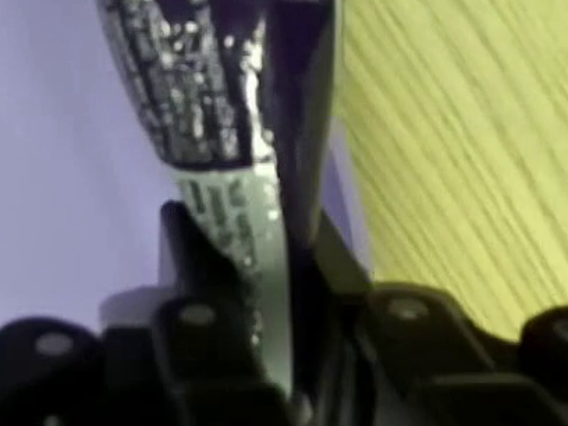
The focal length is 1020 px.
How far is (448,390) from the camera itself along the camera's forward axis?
4.35 inches

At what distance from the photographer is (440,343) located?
0.13 metres

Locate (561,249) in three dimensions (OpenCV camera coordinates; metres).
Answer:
(0.063, 0.008, 0.261)

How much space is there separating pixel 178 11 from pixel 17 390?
0.06 m

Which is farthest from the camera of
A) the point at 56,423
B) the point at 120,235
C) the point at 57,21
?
the point at 120,235

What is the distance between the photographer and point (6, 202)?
0.756 feet

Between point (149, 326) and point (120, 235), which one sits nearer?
point (149, 326)

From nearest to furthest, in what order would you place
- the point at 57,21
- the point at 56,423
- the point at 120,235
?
the point at 56,423 → the point at 57,21 → the point at 120,235

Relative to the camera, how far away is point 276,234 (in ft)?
0.49

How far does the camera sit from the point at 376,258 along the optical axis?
0.833ft

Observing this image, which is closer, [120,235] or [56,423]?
[56,423]

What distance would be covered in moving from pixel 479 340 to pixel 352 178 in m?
0.11

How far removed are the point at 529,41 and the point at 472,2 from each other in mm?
16

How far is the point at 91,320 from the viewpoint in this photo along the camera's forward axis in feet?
0.81

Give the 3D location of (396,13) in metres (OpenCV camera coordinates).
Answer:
(0.024, -0.044, 0.231)

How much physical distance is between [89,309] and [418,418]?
146mm

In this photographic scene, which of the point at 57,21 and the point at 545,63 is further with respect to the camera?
the point at 545,63

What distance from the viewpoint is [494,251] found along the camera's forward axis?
258 millimetres

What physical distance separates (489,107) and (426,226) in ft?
0.10

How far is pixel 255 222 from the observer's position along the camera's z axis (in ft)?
0.49

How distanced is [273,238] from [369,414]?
0.03 meters

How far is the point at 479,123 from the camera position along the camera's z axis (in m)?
0.24

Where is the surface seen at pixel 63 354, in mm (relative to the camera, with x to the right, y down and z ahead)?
(-26, 17, 117)
